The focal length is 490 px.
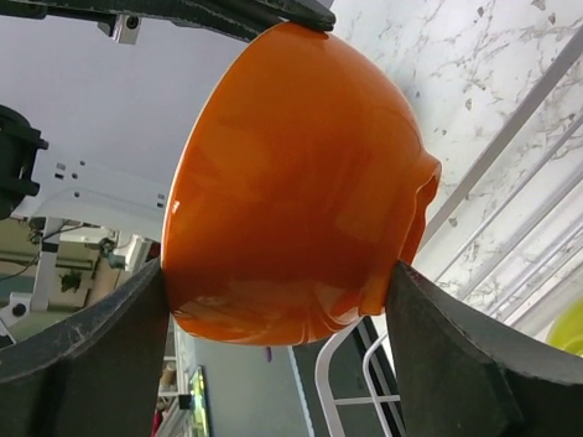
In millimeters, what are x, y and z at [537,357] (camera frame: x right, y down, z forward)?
(39, 22, 77)

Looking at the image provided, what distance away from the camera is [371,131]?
0.131m

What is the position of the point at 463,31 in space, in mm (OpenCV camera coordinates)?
(158, -172, 439)

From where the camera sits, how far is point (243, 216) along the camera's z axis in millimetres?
122

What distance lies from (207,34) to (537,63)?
521mm

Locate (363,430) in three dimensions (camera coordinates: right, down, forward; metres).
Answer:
(0.070, 0.205, 0.476)

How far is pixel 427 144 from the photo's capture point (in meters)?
0.461

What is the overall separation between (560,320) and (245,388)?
564 millimetres

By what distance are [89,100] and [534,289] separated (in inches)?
27.54

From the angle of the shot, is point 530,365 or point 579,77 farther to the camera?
point 579,77

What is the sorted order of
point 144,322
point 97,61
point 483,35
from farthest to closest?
point 97,61 → point 483,35 → point 144,322

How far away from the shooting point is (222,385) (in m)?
0.815

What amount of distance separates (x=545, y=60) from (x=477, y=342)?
0.346m

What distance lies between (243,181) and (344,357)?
0.436m

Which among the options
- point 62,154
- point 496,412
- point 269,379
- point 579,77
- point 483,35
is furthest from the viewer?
point 269,379

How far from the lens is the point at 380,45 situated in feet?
1.834

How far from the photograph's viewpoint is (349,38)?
2.046ft

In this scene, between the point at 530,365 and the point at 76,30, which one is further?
the point at 76,30

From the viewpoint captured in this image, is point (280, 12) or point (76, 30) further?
point (76, 30)

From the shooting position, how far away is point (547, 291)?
33.1cm

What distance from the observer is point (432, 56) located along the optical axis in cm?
47.3

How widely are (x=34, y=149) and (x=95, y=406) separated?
1.408 ft

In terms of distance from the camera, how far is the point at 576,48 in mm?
215
